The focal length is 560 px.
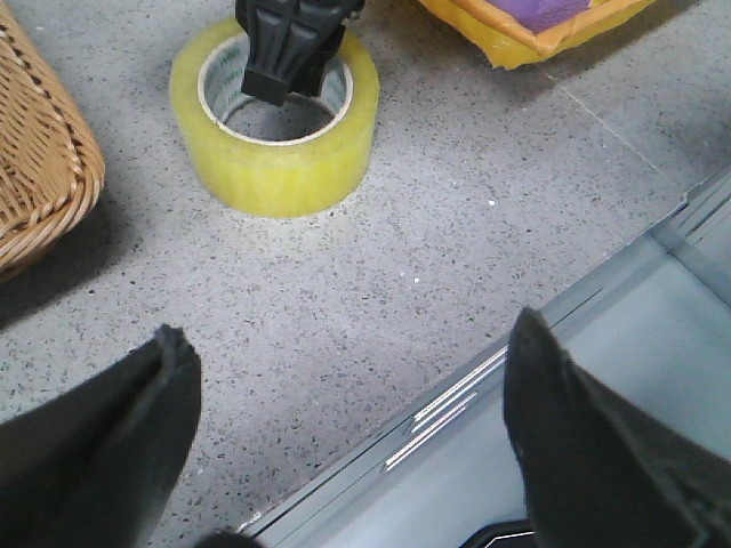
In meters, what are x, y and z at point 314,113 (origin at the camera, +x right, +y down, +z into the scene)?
(-0.033, -0.087, 0.361)

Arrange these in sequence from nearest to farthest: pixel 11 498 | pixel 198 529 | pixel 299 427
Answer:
pixel 11 498 < pixel 198 529 < pixel 299 427

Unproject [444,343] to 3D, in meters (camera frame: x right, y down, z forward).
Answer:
(0.040, 0.049, 0.288)

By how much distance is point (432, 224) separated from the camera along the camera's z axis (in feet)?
1.063

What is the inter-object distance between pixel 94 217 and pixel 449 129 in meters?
0.217

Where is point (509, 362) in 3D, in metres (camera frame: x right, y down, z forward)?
(0.029, 0.023, 0.112)

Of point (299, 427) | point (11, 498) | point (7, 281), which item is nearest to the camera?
point (11, 498)

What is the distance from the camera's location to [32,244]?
0.227 meters

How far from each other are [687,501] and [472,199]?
0.278 metres

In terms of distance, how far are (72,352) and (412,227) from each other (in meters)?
0.186

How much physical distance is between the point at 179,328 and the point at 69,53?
22.3 cm

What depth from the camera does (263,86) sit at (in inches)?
10.33

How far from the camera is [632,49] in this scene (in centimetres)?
41.3

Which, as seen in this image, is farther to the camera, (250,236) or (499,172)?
(499,172)

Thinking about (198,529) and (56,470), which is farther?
(198,529)

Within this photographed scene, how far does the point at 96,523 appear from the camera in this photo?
75mm

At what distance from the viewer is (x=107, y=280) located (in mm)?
291

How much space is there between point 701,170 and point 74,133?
36.0cm

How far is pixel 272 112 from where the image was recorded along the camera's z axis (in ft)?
1.175

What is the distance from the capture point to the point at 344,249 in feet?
1.022

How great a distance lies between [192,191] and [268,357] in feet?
0.367

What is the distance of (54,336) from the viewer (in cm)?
27.4
